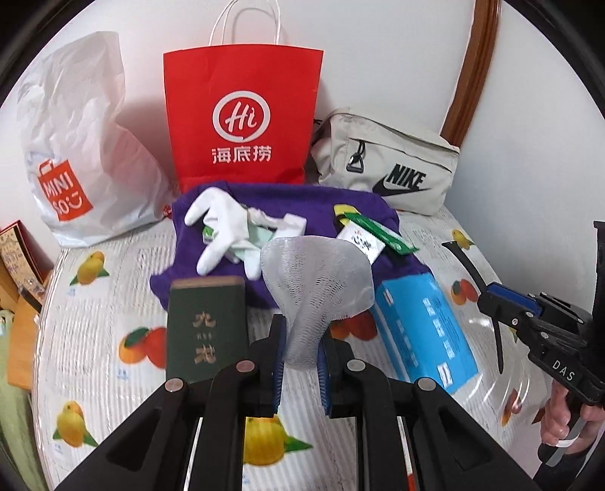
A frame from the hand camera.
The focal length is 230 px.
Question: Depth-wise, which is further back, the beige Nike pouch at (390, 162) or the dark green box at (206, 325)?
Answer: the beige Nike pouch

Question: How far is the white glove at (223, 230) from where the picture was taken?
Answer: 272mm

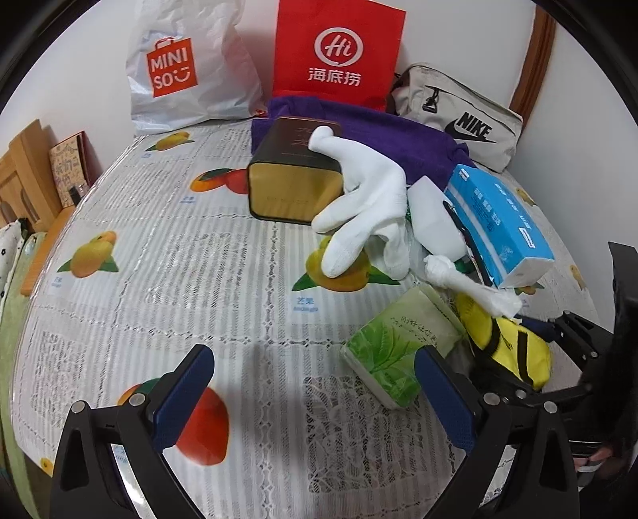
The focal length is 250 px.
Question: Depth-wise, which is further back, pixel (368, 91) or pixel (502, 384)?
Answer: pixel (368, 91)

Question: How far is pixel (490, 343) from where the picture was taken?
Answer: 128mm

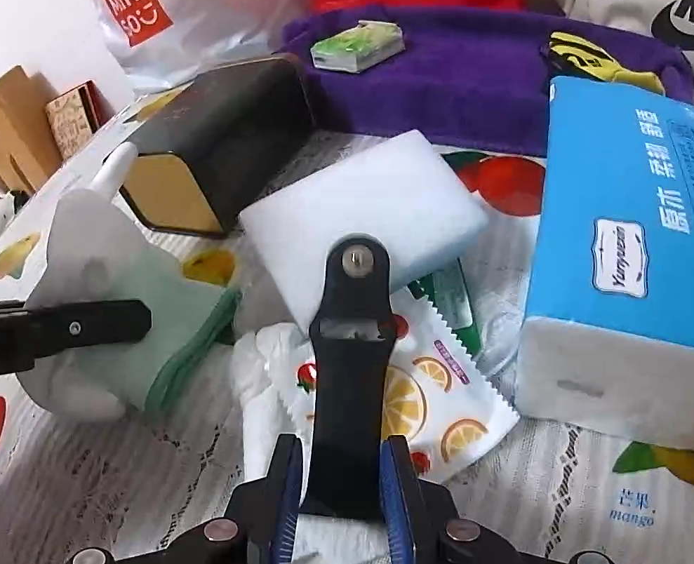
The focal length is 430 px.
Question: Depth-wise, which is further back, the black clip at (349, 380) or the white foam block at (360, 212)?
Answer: the white foam block

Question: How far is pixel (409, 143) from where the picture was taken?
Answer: 174mm

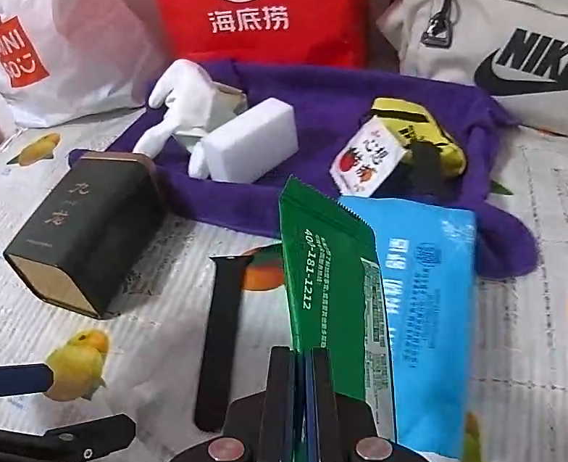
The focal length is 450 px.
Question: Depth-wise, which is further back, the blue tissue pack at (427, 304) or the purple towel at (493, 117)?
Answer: the purple towel

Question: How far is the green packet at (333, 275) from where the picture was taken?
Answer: 146mm

